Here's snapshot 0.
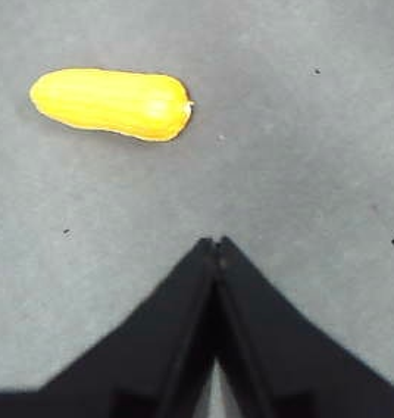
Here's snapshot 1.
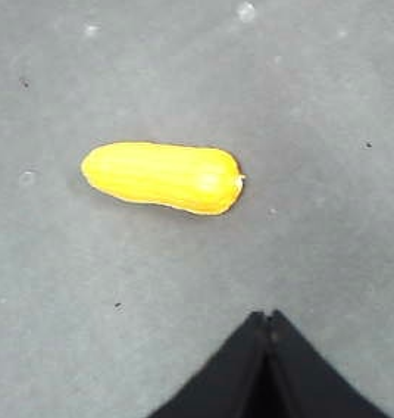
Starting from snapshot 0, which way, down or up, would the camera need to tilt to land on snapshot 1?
up
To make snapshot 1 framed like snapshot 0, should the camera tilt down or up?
down
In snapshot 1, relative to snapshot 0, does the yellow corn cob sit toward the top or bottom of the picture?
bottom
